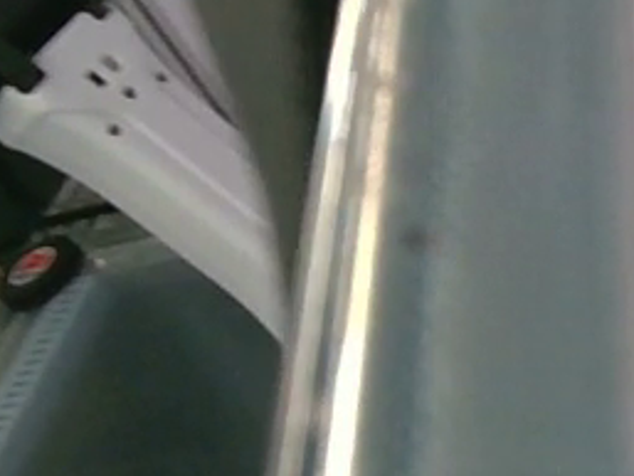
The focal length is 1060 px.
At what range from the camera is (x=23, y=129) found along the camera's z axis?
0.48 metres

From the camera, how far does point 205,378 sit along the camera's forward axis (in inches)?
32.59

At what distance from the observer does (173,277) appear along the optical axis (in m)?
0.95

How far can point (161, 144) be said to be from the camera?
486 millimetres

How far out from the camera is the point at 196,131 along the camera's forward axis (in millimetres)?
494

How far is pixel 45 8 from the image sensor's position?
47.7cm

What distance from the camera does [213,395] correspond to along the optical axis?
2.648 feet

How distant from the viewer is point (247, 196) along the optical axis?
1.628ft

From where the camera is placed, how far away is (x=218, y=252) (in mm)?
501
